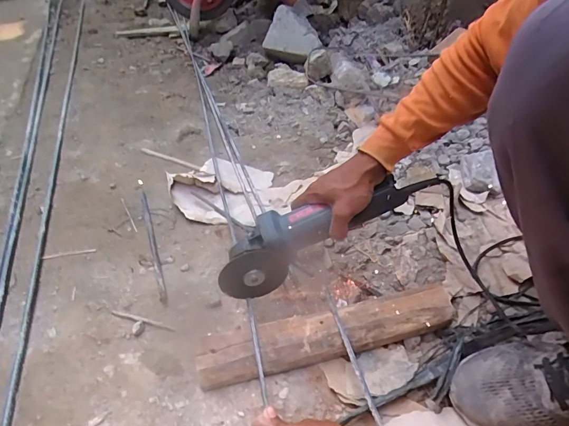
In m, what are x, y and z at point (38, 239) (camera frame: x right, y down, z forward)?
(-0.487, 0.052, 0.765)

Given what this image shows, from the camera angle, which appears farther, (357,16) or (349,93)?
(357,16)

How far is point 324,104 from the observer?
1.061 metres

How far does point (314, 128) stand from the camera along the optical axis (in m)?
0.998

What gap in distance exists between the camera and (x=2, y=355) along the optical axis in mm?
582

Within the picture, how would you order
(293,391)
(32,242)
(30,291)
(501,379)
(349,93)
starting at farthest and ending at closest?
(349,93)
(32,242)
(30,291)
(293,391)
(501,379)

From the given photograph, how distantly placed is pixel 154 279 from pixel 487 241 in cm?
57.7

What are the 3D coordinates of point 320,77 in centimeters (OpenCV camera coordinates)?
(10.8, -40.4, 115.1)

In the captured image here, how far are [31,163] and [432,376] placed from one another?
1.044m

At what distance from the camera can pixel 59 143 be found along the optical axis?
102.5cm

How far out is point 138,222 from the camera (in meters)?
0.775

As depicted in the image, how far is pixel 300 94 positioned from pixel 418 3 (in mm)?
465

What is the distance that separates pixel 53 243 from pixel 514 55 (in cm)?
79.7

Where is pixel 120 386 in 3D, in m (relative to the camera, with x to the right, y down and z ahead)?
(-0.227, 0.239, 0.533)

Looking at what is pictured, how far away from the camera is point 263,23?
4.776 ft

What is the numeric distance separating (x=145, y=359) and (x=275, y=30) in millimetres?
1097

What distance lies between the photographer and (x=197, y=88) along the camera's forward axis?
121.0cm

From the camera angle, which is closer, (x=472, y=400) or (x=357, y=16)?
(x=472, y=400)

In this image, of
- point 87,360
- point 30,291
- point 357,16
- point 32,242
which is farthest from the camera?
point 357,16

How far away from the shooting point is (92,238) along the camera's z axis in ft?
2.488

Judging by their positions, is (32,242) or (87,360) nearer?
(87,360)

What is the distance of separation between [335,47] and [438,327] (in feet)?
3.047

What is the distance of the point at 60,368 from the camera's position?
564 millimetres
